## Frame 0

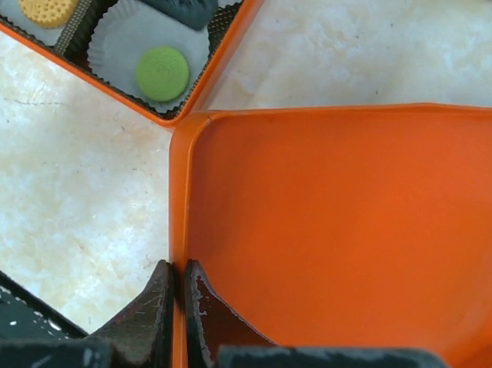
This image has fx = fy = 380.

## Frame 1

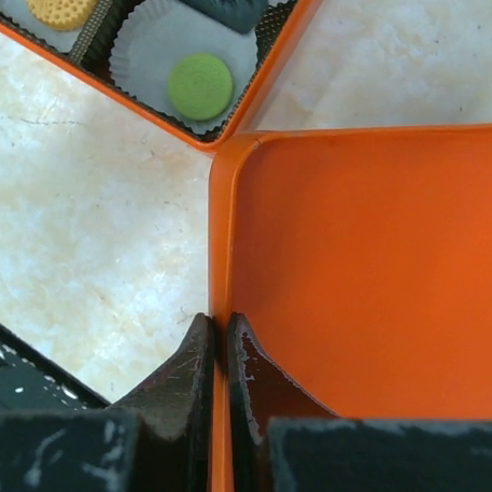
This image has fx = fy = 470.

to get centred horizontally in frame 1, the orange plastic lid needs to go left.
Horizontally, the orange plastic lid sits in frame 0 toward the right.
